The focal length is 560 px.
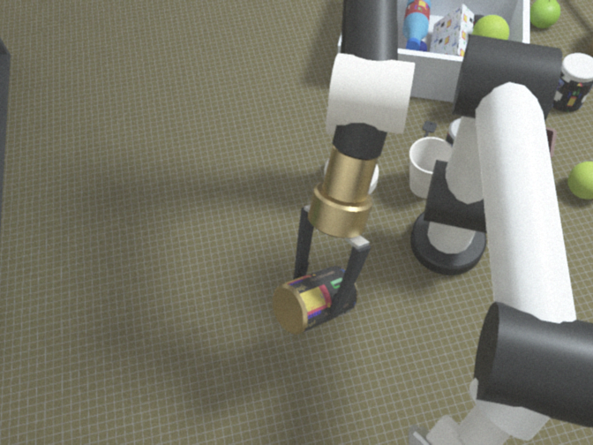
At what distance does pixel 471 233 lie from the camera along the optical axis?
97.5 cm

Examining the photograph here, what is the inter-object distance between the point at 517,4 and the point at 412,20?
276mm

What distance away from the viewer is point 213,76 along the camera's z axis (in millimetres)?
1339

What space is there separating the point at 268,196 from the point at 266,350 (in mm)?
323

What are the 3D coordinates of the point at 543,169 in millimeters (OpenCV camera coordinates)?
(286, -62, 643)

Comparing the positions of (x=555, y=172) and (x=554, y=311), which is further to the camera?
(x=555, y=172)

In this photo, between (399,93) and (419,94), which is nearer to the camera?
(399,93)

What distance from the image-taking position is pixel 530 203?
2.034 ft

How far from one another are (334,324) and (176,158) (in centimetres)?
50.1

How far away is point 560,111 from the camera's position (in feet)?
4.064

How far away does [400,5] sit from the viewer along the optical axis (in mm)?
1418

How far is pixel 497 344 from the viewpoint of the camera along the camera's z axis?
1.791ft

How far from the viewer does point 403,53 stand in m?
1.184

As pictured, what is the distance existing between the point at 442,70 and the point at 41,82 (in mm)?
926

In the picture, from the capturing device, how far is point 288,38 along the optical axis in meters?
1.399

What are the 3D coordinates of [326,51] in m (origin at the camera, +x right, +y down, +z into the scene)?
(0.072, -0.416, 1.369)

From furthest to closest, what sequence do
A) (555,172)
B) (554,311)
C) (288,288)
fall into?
1. (555,172)
2. (288,288)
3. (554,311)
